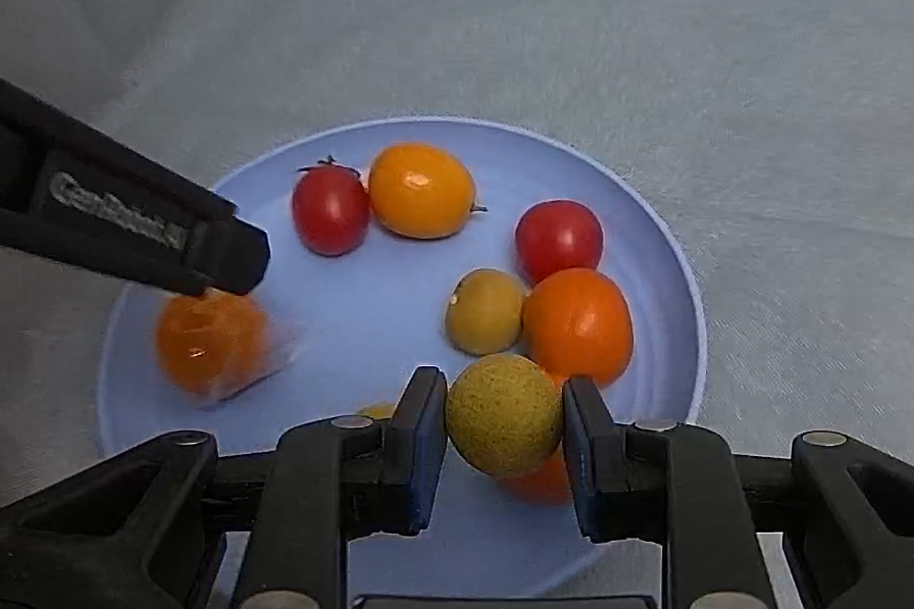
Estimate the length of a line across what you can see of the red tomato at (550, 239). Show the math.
True size ≈ 2.9 cm
Endpoints: (515, 248), (601, 228)
Apparent size = √((601 − 515)² + (248 − 228)²) = 88 px
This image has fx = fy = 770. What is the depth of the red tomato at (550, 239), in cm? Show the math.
Depth = focal length × true size ÷ apparent size = 770 × 2.9 ÷ 88 = 25.4 cm
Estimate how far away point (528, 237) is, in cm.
25.4
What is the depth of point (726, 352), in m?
0.24
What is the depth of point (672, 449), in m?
0.09
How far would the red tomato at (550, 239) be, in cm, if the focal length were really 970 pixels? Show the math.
Depth = focal length × true size ÷ apparent size = 970 × 2.9 ÷ 88 = 32.0 cm
